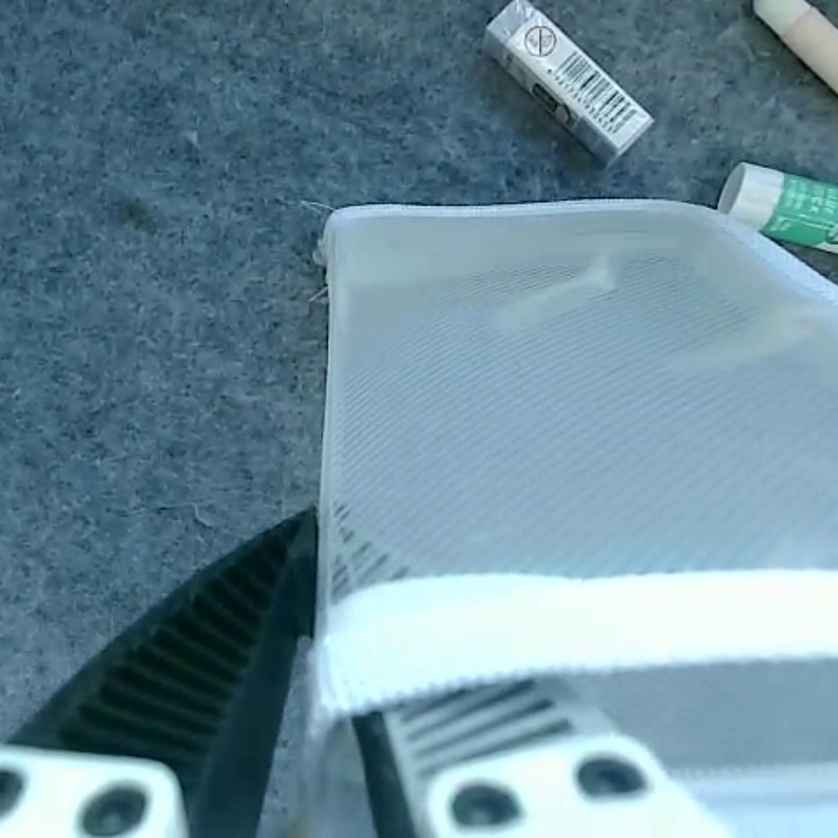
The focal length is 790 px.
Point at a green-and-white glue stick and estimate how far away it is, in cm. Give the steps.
Pixel: (800, 210)
Edges: (807, 244), (823, 183)
Span in the image = sqrt((823 - 807)^2 + (244 - 183)^2) = 63 px
Actual span: about 1.8 cm
Depth = focal length * actual span / span in the image = 790 * 1.8 / 63 = 22.6 cm
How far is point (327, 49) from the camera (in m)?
0.261
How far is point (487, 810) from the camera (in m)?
0.071
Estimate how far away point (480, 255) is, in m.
0.245
